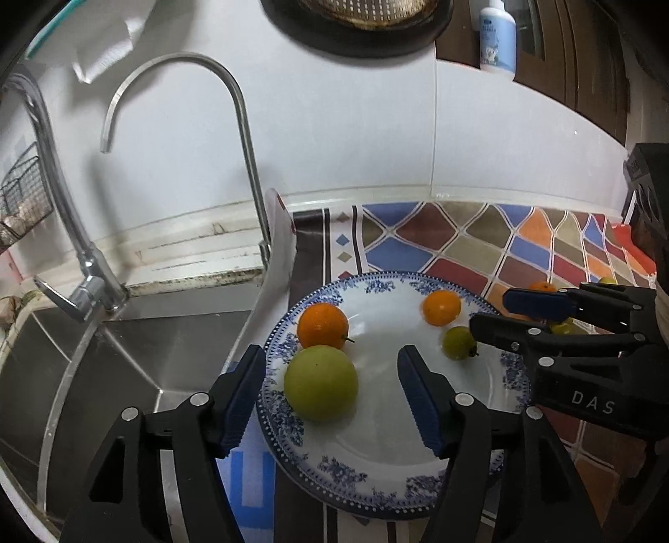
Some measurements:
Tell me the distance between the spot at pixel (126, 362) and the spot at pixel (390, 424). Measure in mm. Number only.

294

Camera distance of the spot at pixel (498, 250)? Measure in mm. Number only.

304

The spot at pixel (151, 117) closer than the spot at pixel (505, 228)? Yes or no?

yes

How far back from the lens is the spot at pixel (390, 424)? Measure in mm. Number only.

154

